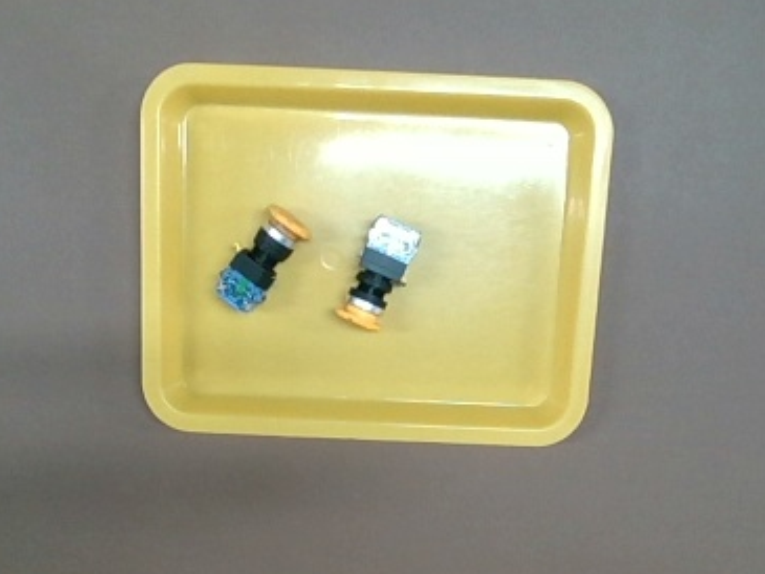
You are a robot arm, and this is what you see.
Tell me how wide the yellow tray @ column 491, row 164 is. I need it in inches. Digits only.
13.1
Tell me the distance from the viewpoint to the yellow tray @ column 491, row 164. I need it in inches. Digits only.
23.6
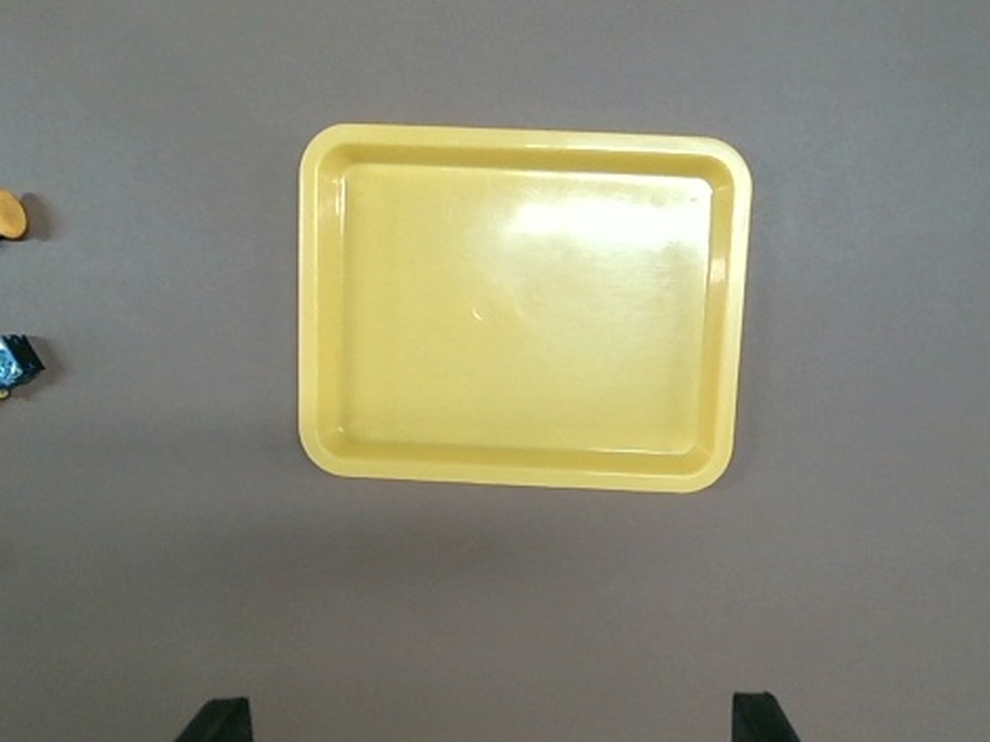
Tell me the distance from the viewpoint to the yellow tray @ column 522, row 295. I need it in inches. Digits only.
25.0
